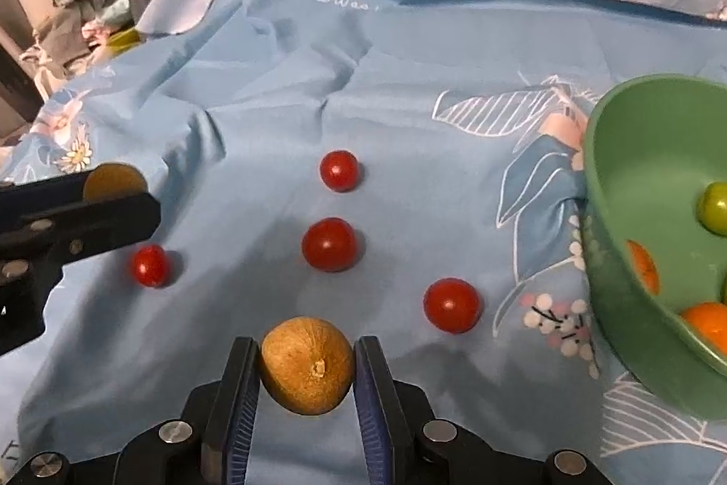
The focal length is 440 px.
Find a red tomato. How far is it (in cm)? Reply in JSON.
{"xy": [330, 241], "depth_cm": 24.4}
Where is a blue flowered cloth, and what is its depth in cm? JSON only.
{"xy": [460, 75], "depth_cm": 35.0}
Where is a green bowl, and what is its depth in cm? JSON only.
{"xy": [662, 135], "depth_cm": 20.5}
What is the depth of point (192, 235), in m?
0.307
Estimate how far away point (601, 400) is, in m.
0.141
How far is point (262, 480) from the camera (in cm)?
16.8
